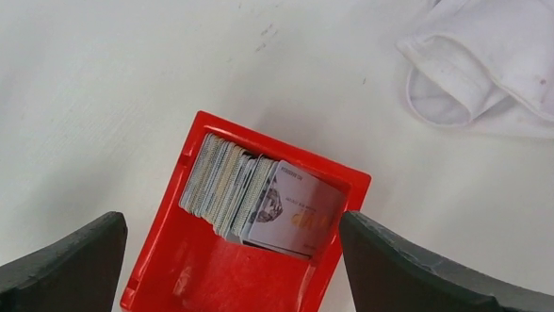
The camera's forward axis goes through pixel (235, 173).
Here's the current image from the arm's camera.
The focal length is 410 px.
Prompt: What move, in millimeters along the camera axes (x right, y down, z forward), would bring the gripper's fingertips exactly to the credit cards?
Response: [16, -3, 109]

